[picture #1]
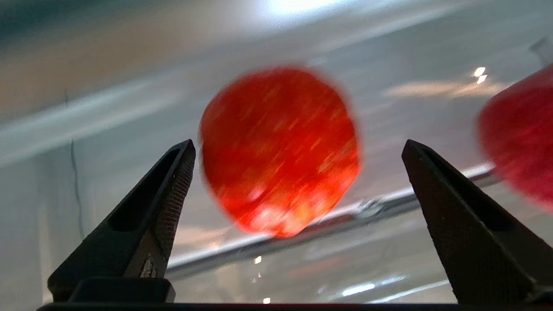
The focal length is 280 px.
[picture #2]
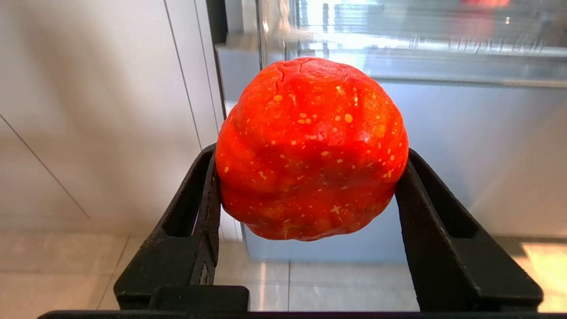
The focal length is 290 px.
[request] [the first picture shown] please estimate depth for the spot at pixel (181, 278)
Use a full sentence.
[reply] The camera's distance to the spot at pixel (181, 278) comes out to 0.231 m.
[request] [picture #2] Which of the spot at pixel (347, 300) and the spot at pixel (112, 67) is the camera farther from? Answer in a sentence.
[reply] When the spot at pixel (347, 300) and the spot at pixel (112, 67) are compared by camera distance, the farther is the spot at pixel (347, 300).
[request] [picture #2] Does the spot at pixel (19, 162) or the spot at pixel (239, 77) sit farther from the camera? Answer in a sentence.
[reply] Of the spot at pixel (19, 162) and the spot at pixel (239, 77), the camera is farther from the spot at pixel (19, 162).
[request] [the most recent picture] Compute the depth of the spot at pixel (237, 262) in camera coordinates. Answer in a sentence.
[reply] The spot at pixel (237, 262) appears at a camera distance of 1.015 m.
